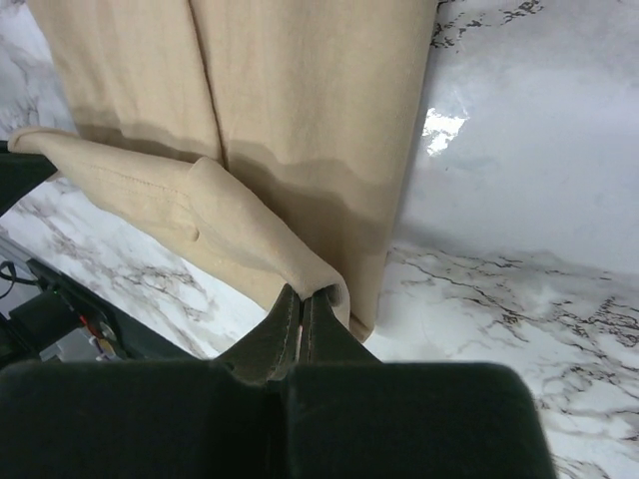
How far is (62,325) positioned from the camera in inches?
19.27

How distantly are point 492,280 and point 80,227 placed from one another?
372 mm

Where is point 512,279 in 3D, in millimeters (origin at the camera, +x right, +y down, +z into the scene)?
(70, 14, 144)

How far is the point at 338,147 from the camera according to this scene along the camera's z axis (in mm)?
150

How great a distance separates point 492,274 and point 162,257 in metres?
0.245

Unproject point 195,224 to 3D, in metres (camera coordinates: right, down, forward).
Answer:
(-0.064, -0.009, 0.198)

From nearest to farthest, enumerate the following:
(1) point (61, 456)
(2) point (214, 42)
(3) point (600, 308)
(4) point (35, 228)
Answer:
1. (1) point (61, 456)
2. (3) point (600, 308)
3. (2) point (214, 42)
4. (4) point (35, 228)

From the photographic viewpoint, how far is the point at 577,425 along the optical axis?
0.528ft

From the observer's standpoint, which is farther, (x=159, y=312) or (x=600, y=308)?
(x=159, y=312)

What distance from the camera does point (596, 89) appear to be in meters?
0.102

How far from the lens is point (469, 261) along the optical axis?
0.495 ft

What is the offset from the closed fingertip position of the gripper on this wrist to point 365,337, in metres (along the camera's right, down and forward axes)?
(0.028, 0.028, 0.046)

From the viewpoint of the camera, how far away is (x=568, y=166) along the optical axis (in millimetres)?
115

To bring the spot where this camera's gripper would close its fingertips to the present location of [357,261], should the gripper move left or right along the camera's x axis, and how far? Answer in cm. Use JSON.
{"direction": "right", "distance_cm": 2.2}

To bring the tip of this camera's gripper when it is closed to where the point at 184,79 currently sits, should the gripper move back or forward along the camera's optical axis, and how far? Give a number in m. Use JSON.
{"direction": "forward", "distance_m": 0.029}

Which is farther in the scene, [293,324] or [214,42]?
[214,42]

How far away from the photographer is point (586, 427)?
0.159 meters

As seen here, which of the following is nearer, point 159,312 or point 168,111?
point 168,111

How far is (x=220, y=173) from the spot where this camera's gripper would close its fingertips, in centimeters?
7.1

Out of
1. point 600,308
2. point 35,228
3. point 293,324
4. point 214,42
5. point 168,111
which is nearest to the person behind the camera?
point 293,324

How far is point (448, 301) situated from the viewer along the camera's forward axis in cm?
16.6

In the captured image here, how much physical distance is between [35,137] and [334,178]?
0.624 feet

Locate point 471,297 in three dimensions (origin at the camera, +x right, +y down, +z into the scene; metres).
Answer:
(0.061, 0.023, 0.159)

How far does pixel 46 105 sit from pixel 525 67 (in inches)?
12.47

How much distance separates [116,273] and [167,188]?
0.234m

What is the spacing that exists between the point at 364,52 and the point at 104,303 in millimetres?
447

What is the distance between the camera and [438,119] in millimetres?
129
